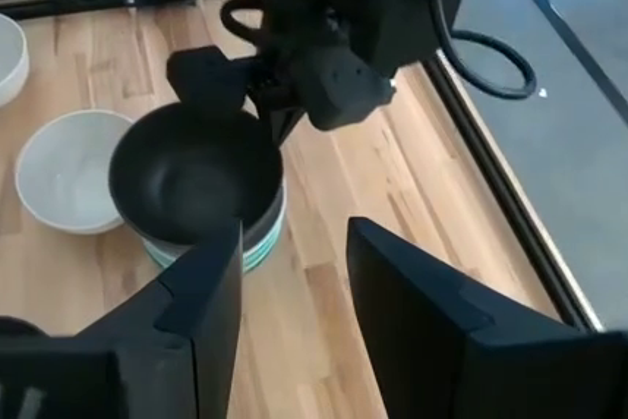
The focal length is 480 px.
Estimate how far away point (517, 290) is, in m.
0.571
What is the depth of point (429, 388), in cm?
6.7
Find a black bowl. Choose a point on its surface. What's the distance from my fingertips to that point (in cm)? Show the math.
Where the fingertips would meet: at (300, 238), depth ~ 10.9 cm
Black bowl: at (195, 167), depth ~ 46.8 cm
Ahead = object depth - fingertip depth = 46.8 - 10.9 = 35.9 cm
Right of the fingertips ~ -6.8 cm
Down from the fingertips ~ -0.8 cm
Distance = sqrt(ahead**2 + right**2 + down**2) = sqrt(35.9**2 + (-6.8)**2 + (-0.8)**2) = 36.5 cm
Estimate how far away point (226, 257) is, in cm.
8.4
